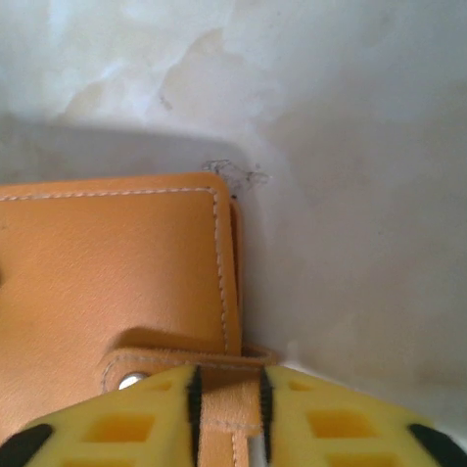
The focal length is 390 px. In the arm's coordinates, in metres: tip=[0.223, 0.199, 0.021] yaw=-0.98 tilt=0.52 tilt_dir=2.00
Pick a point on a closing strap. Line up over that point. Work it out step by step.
Closing strap: at (229, 393)
Where the gripper would land: (231, 384)
Offset right in the picture ≈ 0.000 m
Offset up in the picture ≈ -0.002 m
Picture right, in the arm's axes = (cos(yaw), sin(yaw)) = (cos(-0.98), sin(-0.98)) = (0.557, -0.830)
Picture up, in the arm's axes = (-sin(yaw), cos(yaw)) = (0.830, 0.557)
Move = offset right × picture right + offset up × picture up = 0.000 × (0.557, -0.830) + (-0.002) × (0.830, 0.557) = (-0.002, -0.001) m
Target = tip + move = (0.223, 0.199) + (-0.002, -0.001) = (0.221, 0.198) m
Distance to move = √((-0.002)² + (-0.001)²) = 0.002 m
Lined up to begin with (within 0.02 m)? 0.002 < 0.02, so yes
